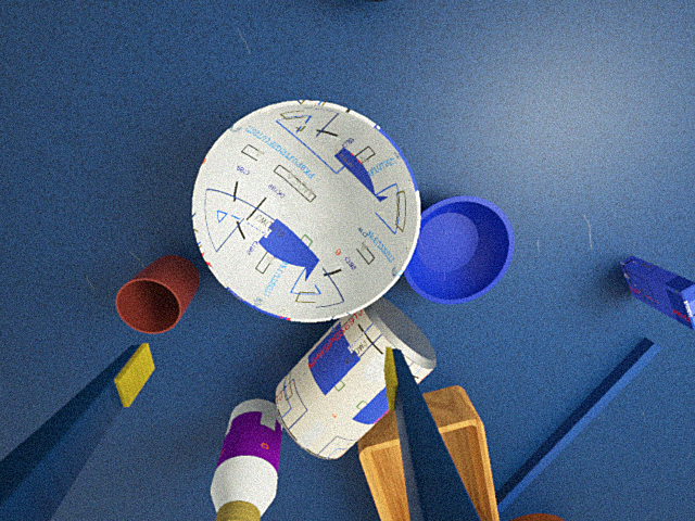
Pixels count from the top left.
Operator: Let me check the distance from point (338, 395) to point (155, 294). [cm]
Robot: 16
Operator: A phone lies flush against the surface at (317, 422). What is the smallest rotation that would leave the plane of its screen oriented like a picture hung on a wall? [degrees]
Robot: 69
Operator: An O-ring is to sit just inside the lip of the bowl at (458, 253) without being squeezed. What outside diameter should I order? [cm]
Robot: 8
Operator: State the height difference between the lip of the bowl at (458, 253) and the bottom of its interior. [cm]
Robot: 2
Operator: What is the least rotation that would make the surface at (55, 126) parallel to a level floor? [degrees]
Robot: 0
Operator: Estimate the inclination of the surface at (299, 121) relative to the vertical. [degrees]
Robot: 29
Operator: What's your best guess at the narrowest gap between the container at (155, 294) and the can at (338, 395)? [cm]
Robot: 9
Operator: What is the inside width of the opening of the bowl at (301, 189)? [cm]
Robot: 13
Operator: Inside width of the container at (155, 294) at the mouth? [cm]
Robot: 4
